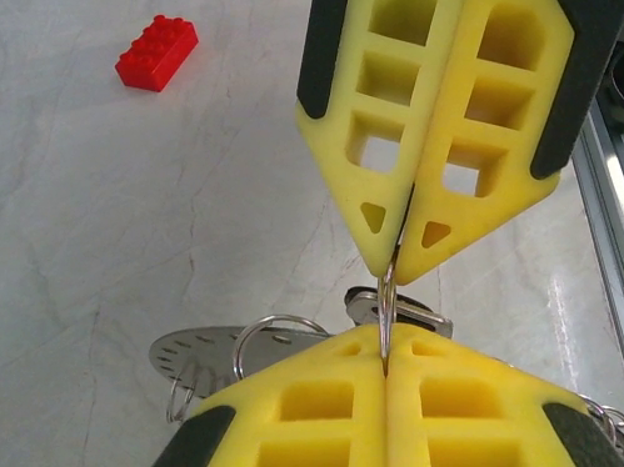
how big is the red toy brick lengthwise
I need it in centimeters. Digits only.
6.8
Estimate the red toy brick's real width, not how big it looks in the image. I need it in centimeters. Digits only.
3.6
